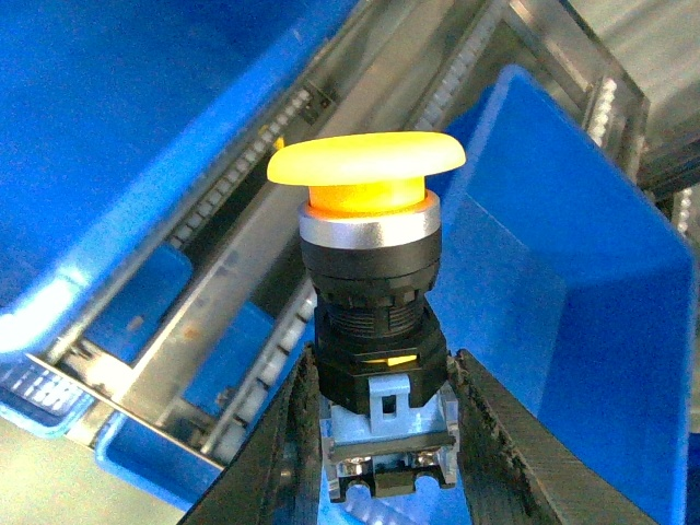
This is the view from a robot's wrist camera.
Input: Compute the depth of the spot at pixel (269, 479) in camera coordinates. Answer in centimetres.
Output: 6.4
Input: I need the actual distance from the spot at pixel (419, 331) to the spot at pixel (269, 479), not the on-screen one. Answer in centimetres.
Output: 4.0
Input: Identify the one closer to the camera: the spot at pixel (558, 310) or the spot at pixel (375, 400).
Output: spot at pixel (375, 400)
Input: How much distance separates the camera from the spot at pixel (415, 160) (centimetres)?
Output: 7.3
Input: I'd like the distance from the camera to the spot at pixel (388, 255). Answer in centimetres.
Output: 7.7
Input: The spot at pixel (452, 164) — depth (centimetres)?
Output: 8.0
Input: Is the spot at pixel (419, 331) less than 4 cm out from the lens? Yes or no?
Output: no
